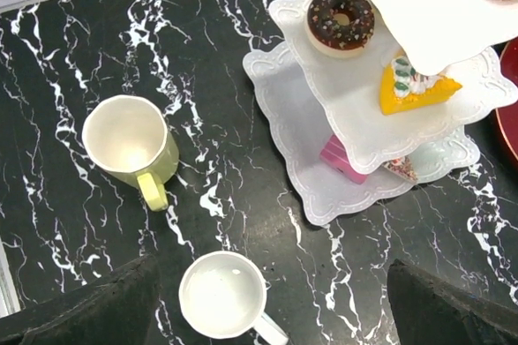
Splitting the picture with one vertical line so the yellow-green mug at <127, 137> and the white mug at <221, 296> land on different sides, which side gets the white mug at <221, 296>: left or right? Right.
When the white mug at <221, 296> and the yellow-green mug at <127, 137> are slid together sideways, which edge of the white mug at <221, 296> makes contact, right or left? Left.
